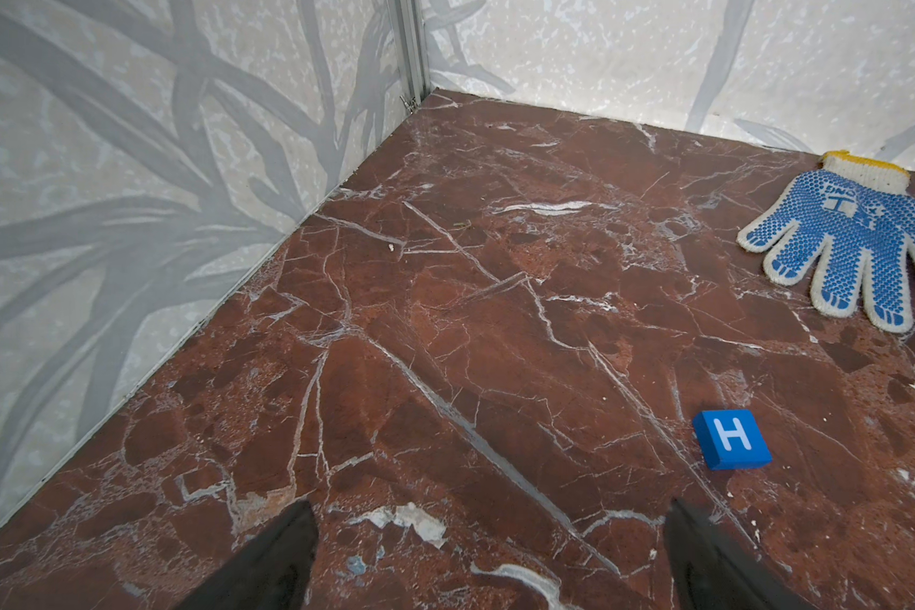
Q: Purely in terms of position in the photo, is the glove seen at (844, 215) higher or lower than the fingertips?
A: higher
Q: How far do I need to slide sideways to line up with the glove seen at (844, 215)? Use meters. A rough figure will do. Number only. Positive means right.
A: 0.34
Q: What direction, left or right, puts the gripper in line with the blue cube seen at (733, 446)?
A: right
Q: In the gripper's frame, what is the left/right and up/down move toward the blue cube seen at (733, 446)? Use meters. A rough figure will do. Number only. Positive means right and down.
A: [0.14, 0.07]
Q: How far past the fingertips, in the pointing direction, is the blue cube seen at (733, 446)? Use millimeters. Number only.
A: 92
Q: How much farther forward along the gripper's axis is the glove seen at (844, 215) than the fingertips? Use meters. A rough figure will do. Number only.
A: 0.27
